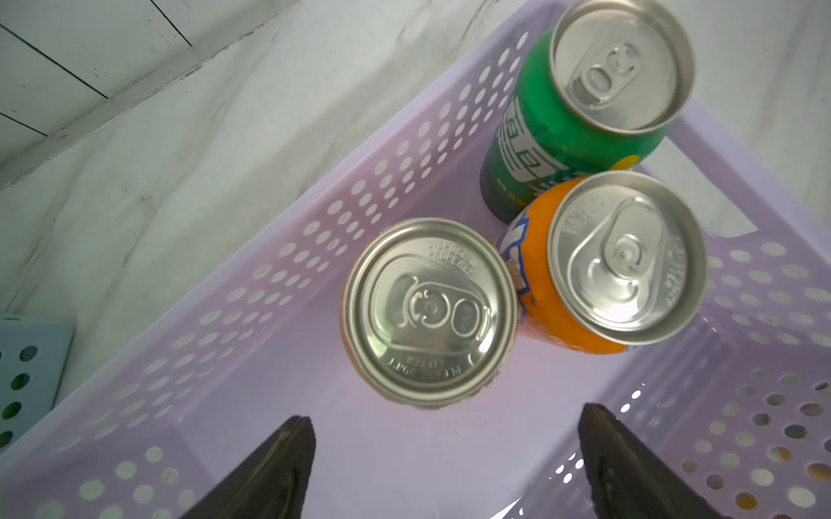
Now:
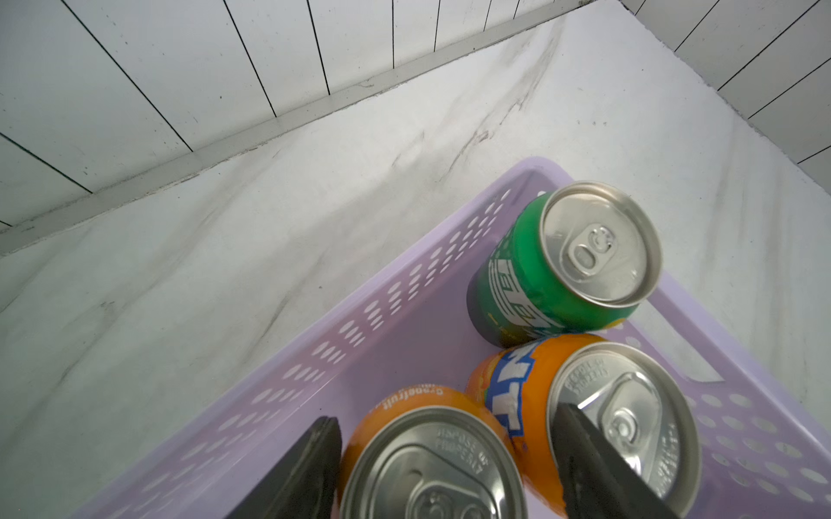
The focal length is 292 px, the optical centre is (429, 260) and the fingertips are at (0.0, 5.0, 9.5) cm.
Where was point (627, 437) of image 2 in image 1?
[632, 261]
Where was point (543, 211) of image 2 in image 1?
[554, 32]
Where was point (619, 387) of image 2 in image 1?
[620, 214]
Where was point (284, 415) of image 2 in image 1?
[296, 303]
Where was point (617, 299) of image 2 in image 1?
[635, 128]
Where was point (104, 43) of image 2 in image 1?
out of view
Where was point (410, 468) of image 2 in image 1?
[402, 274]
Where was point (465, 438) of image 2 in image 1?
[456, 248]
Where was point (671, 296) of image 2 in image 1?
[706, 137]
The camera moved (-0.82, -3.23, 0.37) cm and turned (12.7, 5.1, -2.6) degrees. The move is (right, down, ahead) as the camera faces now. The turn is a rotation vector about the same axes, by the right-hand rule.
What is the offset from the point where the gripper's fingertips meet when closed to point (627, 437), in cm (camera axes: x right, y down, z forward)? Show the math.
In image 1: (632, 261)
Lens distortion: small, but non-square pixels can throw off triangulation
Estimated depth ≈ 9.6 cm
Right of the camera ≈ 6.4 cm
Down from the camera ≈ 5.4 cm
From the fingertips = (right, down, depth) - fingertips = (6.4, 5.4, 9.6) - (0.0, 5.0, 9.5) = (6.4, 0.4, 0.1) cm
If I closed now, would that point be between the fingertips? no
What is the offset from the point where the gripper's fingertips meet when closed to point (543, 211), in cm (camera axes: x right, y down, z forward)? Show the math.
In image 1: (554, 32)
Lens distortion: small, but non-square pixels can throw off triangulation
Estimated depth ≈ 12.0 cm
Right of the camera = (x - centre x) * depth / focal length = (543 - 429) * 12.0 / 292 = 4.7 cm
Down from the camera = (y - centre y) * depth / focal length = (211 - 260) * 12.0 / 292 = -2.0 cm
From the fingertips = (right, down, depth) - fingertips = (4.7, -2.0, 12.0) - (0.0, 5.0, 9.5) = (4.7, -7.0, 2.5) cm
If I closed now, would that point be between the fingertips? no
